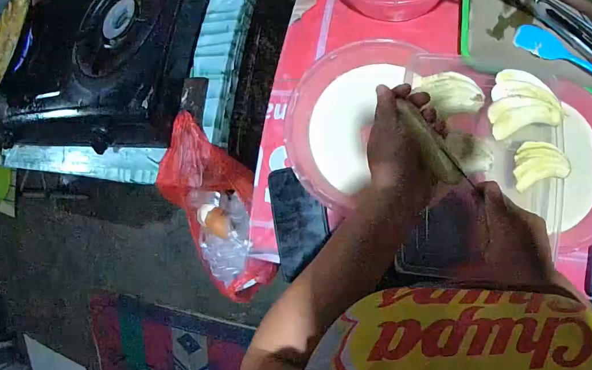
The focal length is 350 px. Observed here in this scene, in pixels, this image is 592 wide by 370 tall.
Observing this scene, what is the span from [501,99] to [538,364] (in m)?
0.323

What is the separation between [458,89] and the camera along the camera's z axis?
37.9 centimetres

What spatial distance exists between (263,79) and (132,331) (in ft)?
4.699

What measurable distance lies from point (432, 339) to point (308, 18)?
0.518m

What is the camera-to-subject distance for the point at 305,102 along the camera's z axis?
47.2 cm

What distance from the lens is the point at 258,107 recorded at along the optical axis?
0.733 metres

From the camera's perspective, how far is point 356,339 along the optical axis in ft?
0.716

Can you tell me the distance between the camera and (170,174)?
1.963 ft

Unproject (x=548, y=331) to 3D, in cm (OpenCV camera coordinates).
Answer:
(16.5, 9.8, 17.6)

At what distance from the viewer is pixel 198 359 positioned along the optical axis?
4.596ft

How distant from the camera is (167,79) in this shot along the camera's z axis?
0.543 meters

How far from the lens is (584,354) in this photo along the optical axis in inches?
5.95

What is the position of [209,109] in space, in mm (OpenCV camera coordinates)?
(-155, -130, 595)

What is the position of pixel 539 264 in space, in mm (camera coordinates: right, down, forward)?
(219, 71, 260)

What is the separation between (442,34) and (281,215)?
1.255 ft

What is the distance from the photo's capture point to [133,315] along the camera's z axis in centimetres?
152.6
